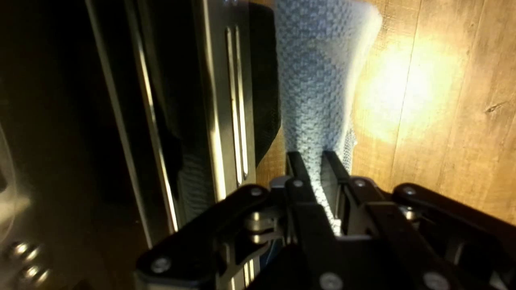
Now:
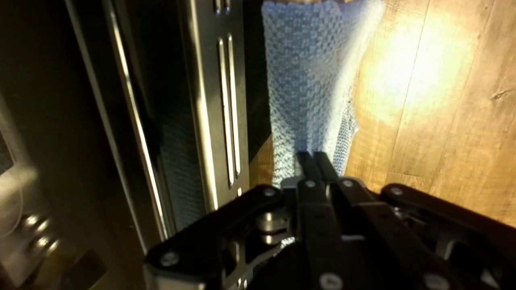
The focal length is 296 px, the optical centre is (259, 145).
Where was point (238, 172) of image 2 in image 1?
[245, 173]
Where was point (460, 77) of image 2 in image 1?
[453, 92]
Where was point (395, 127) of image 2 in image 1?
[392, 143]
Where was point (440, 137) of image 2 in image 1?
[437, 152]
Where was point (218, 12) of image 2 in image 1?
[226, 0]
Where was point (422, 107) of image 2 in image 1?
[418, 123]
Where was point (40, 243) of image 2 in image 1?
[29, 273]
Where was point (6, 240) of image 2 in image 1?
out of view
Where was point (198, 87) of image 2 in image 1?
[208, 74]
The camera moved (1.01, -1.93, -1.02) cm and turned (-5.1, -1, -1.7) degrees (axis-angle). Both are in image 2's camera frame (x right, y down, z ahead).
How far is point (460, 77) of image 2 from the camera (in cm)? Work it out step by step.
Match in image 1: (453, 92)
Lens distortion: small
Corrected for the turn = (453, 92) rotated by (5.1, 1, 1.7) degrees = (466, 70)
Shift in y = 70 − 77 = -7 px, too small to triangulate
Depth ≈ 85.6 cm
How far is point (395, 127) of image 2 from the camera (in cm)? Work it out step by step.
Match in image 1: (392, 143)
Lens distortion: small
Corrected for the turn = (392, 143) rotated by (5.1, 1, 1.7) degrees = (399, 121)
Shift in y = 121 − 127 = -6 px, too small to triangulate
Depth ≈ 98.0 cm
